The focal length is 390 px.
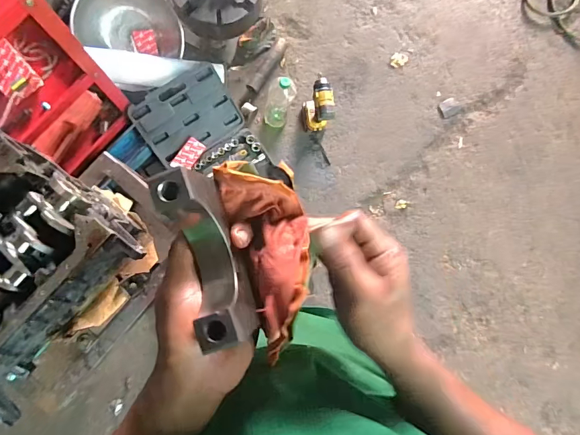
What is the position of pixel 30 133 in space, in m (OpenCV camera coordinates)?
(-0.712, -0.231, 1.059)

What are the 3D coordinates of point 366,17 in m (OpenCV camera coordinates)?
(0.315, -0.825, 1.595)

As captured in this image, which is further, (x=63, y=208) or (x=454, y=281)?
(x=454, y=281)

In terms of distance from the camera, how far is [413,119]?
5.126 feet

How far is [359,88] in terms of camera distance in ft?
5.041

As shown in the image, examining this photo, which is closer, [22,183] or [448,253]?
[22,183]

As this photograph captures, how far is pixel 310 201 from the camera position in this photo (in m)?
1.479

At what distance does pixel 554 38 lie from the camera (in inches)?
66.86

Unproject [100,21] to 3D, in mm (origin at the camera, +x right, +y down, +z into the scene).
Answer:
(-667, -691, 1358)

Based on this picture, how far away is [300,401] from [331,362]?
0.058 meters

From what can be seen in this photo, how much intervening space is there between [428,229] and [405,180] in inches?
8.43

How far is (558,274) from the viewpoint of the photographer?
1587 millimetres

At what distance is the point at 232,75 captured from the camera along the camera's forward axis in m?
1.532

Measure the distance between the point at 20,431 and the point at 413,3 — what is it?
2358 millimetres

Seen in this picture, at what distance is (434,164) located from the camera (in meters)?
1.575

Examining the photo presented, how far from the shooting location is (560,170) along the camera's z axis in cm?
164.1

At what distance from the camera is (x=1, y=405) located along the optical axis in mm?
834

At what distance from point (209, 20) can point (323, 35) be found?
1.668ft

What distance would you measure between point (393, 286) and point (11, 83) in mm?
1181

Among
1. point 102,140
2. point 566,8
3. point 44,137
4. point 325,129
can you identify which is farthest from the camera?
point 566,8

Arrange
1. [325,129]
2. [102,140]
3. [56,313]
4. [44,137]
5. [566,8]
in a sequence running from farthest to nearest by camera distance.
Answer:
[566,8] > [325,129] > [102,140] > [44,137] > [56,313]

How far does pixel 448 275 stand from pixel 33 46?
1603 mm

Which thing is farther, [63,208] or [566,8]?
[566,8]
